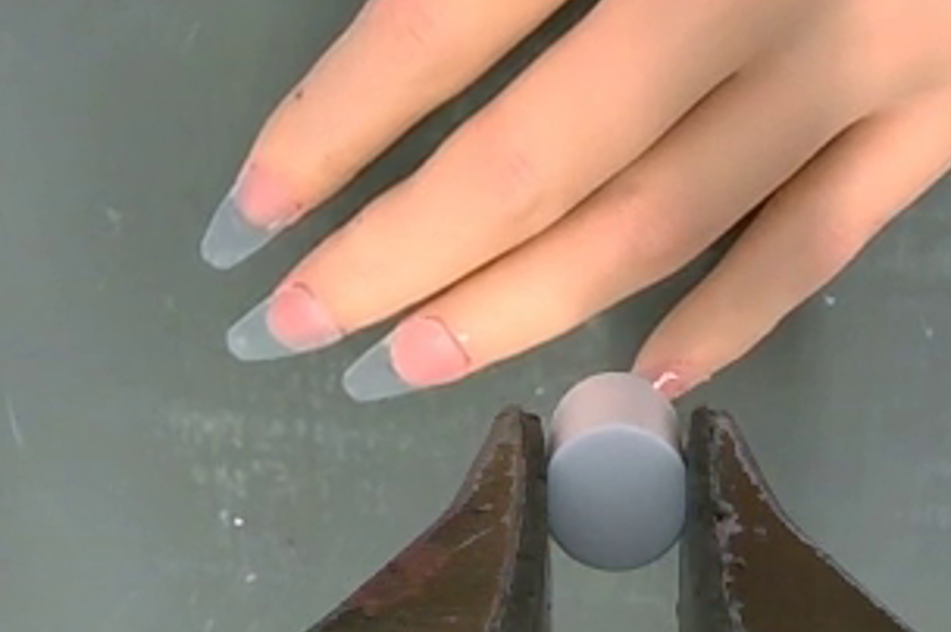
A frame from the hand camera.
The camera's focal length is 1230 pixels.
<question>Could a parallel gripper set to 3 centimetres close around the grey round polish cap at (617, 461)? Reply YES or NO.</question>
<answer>YES</answer>
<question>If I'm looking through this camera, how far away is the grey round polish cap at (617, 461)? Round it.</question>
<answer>It's about 12 centimetres away.</answer>
